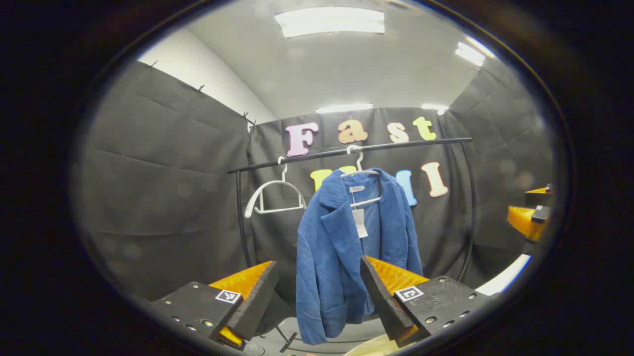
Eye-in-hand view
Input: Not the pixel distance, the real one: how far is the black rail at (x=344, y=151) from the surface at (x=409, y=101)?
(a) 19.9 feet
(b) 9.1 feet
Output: b
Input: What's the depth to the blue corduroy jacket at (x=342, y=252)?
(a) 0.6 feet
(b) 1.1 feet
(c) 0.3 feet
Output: b
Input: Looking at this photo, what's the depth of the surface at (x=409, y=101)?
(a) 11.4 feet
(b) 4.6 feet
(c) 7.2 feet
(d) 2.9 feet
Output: c
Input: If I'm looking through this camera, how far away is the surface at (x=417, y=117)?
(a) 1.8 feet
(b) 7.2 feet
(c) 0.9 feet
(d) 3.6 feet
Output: d
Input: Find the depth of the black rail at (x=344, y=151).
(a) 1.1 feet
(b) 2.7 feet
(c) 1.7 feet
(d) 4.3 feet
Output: c
